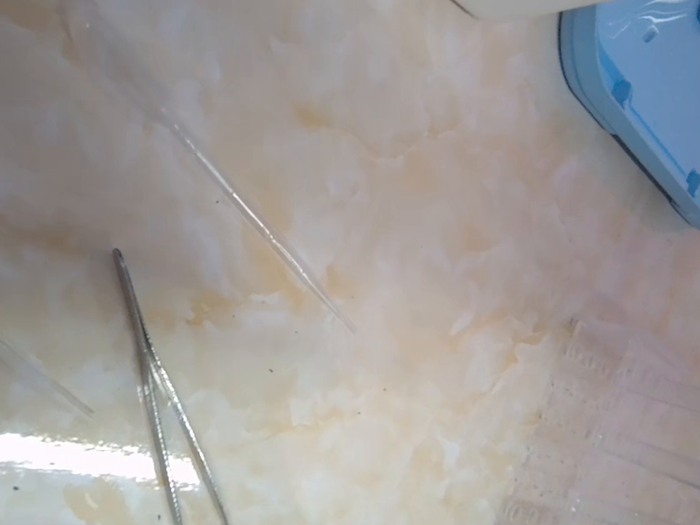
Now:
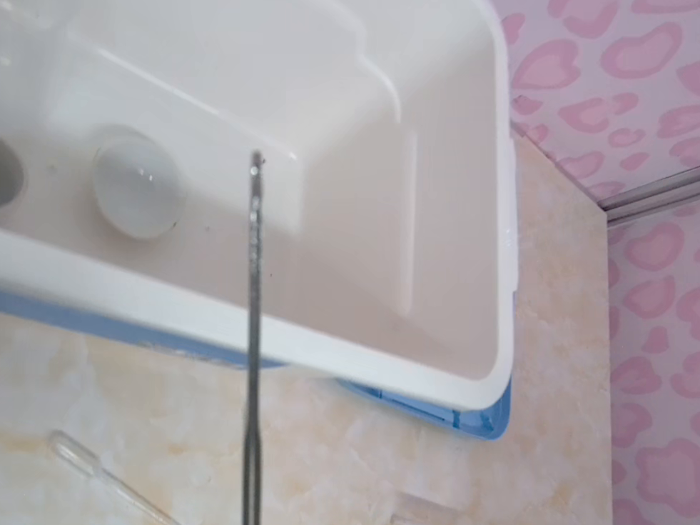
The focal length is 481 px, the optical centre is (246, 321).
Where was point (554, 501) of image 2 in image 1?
out of view
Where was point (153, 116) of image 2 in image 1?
out of view
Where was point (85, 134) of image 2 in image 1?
out of view
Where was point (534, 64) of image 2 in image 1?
out of view
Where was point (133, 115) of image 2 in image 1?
out of view
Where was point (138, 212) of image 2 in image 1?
out of view
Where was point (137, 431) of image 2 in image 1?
[246, 56]
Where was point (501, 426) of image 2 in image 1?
out of view
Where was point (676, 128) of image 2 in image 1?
out of view
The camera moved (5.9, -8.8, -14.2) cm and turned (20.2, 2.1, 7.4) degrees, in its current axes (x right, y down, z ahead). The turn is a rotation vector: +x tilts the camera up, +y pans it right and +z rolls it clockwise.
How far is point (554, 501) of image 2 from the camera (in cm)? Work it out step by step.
In image 1: out of view, so can't triangulate
Depth by eye: about 54.6 cm
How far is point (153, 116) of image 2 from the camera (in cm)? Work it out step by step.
In image 1: out of view, so can't triangulate
Depth by eye: about 35.2 cm
